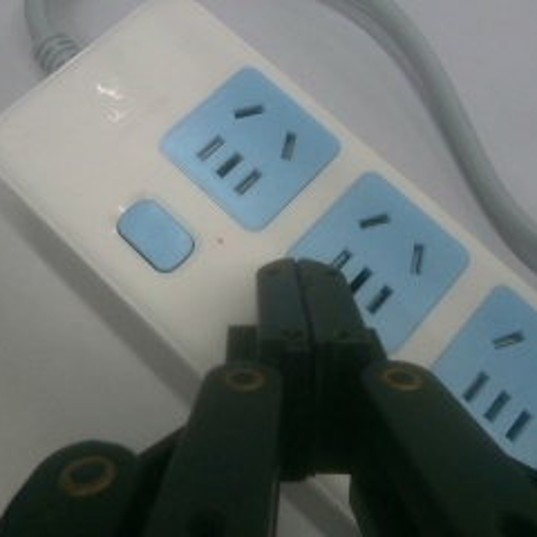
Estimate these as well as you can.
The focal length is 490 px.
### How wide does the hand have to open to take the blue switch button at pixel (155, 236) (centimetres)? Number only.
1

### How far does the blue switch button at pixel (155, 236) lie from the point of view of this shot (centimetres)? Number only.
11

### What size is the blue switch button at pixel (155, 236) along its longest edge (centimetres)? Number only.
2

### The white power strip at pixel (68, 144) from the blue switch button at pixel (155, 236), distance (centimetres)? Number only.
3

